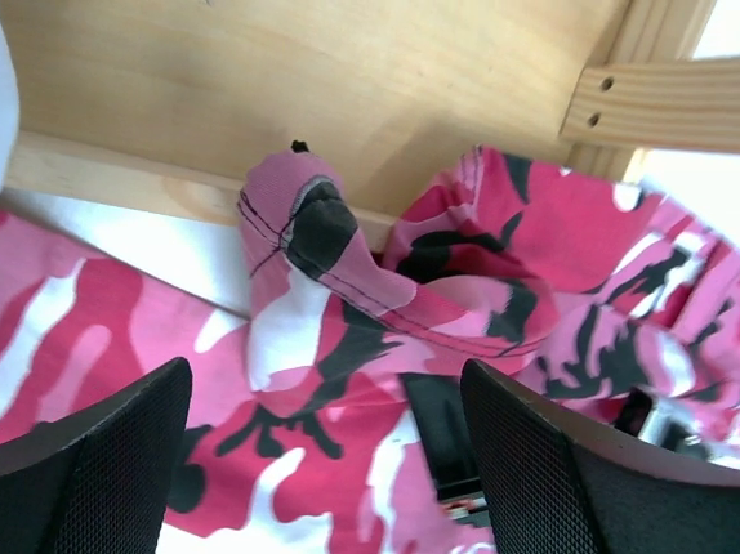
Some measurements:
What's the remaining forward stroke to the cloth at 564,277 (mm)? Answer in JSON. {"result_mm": 140}
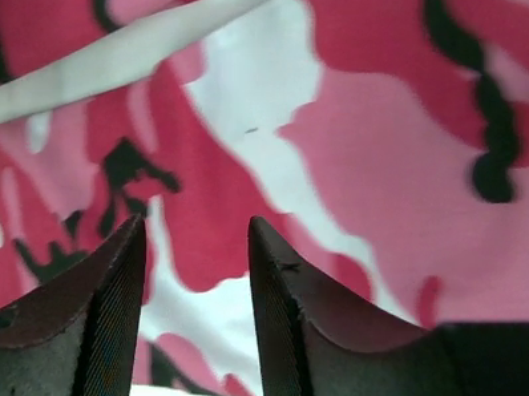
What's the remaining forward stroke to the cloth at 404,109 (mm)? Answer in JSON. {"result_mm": 79}
